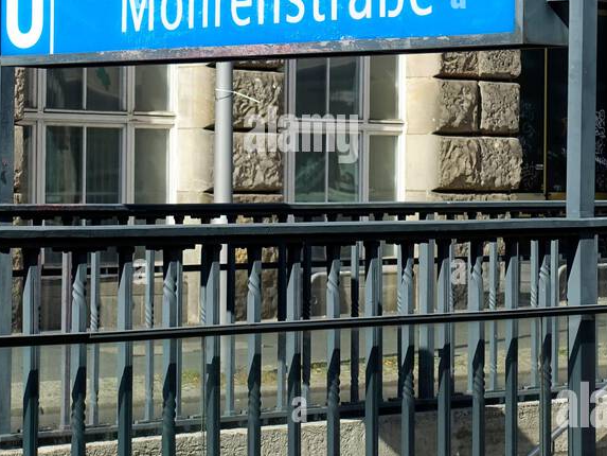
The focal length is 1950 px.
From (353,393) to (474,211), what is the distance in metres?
5.73

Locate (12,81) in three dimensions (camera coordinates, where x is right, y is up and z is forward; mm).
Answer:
(-1323, 666, 8837)

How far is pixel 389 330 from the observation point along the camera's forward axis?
6862 millimetres

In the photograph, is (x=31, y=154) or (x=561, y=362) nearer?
(x=561, y=362)

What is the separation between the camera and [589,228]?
7148mm

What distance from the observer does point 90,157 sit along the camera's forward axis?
1724 centimetres

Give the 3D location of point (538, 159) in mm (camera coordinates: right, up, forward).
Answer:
(2698, 784, 22351)

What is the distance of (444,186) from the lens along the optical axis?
19.1 m

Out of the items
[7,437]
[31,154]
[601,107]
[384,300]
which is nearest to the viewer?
[7,437]

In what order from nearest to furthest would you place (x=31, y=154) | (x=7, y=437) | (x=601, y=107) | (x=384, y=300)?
1. (x=7, y=437)
2. (x=384, y=300)
3. (x=31, y=154)
4. (x=601, y=107)

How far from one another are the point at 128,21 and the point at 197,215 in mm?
2502

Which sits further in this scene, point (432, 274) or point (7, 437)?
point (432, 274)

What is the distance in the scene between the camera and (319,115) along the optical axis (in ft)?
62.0

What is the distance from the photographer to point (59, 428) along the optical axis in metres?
6.17

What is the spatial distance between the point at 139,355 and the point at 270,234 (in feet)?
2.01

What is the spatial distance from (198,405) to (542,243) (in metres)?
2.23

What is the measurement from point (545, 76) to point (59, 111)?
298 inches

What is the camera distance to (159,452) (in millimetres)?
6396

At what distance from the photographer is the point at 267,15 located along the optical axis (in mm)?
7437

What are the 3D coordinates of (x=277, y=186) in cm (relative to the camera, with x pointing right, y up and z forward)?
(-24, 39, 1798)

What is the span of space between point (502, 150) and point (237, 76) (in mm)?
3337

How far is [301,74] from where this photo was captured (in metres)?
18.8

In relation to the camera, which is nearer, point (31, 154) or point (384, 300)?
point (384, 300)
